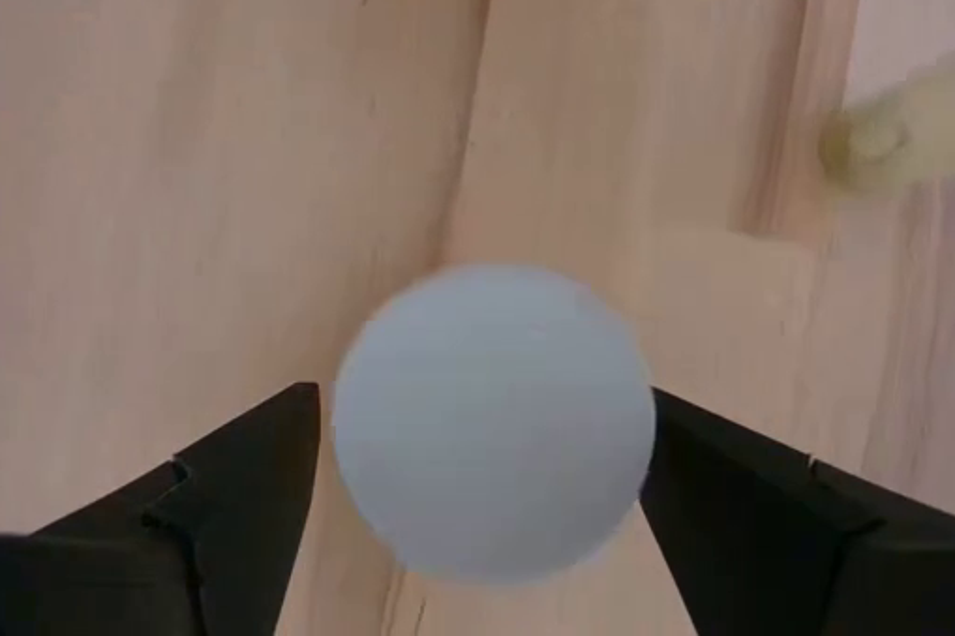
From this photo, how wide is the white round cap? -> approximately 0.045m
